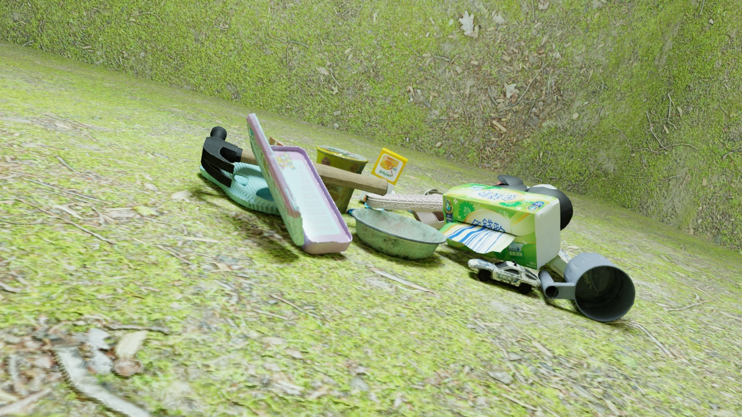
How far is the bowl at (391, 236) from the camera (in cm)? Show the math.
Edge pixels: (347, 210), (445, 241)
Real size: about 16.4 cm
Size in pixels = sqrt((445 - 347)^2 + (241 - 210)^2) = 103 px
Focal length: about 530 px
Distance = focal length * real size / size in pixels = 530 * 16.4 / 103 = 84.4 cm
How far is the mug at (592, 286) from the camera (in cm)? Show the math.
Edge pixels: (540, 270), (627, 311)
Real size: about 14.8 cm
Size in pixels = sqrt((627 - 540)^2 + (311 - 270)^2) = 96 px
Distance = focal length * real size / size in pixels = 530 * 14.8 / 96 = 81.7 cm
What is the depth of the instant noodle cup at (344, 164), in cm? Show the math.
Edge pixels: (342, 149), (342, 213)
Real size: about 11.9 cm
Size in pixels = 213 - 149 = 64 px
Distance = focal length * real size / size in pixels = 530 * 11.9 / 64 = 98.5 cm
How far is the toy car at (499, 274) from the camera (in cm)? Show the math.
Edge pixels: (467, 262), (540, 284)
Real size: about 11.6 cm
Size in pixels = sqrt((540 - 467)^2 + (284 - 262)^2) = 76 px
Distance = focal length * real size / size in pixels = 530 * 11.6 / 76 = 80.9 cm
